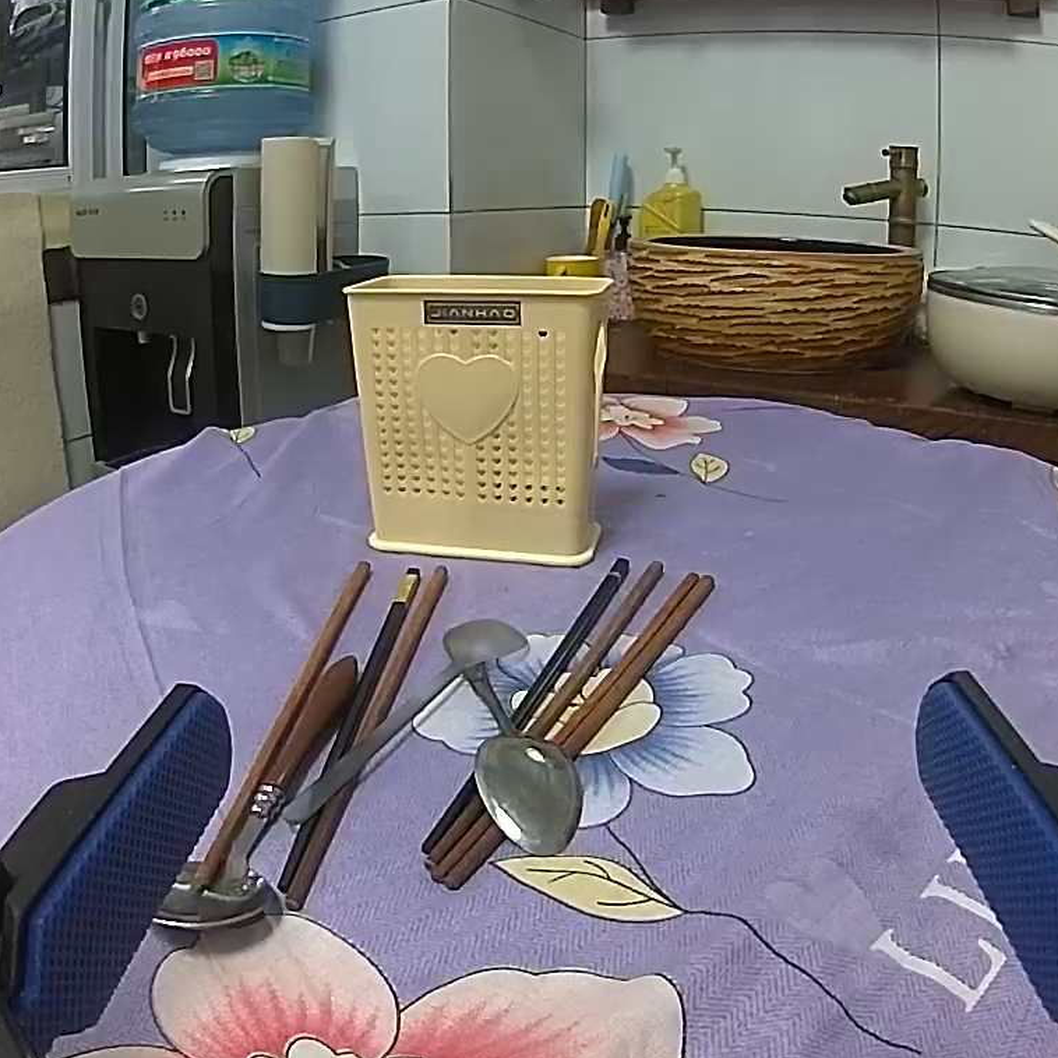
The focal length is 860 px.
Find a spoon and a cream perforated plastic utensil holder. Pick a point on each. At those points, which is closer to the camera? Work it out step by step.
Spoon: pixel (525, 782), depth: about 28.1 cm
Cream perforated plastic utensil holder: pixel (479, 373), depth: about 45.1 cm
Compare the depths: 28.1 < 45.1
Closer: spoon
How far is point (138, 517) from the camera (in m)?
0.53
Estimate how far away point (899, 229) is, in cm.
114.2
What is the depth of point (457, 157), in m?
1.09
